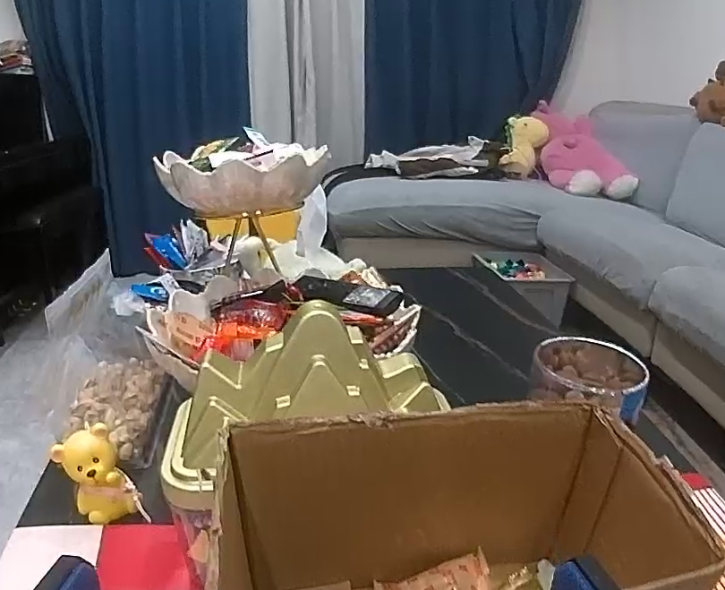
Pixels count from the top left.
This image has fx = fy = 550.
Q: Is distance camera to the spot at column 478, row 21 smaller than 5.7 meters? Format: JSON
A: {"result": true}
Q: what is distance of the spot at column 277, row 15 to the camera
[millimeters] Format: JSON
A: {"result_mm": 2337}
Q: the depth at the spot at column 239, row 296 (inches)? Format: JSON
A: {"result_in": 23.8}
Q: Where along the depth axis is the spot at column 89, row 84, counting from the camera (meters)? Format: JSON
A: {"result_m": 2.278}
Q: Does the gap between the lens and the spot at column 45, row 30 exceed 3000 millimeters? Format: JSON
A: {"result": false}
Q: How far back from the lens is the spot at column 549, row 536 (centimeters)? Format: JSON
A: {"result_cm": 35.7}
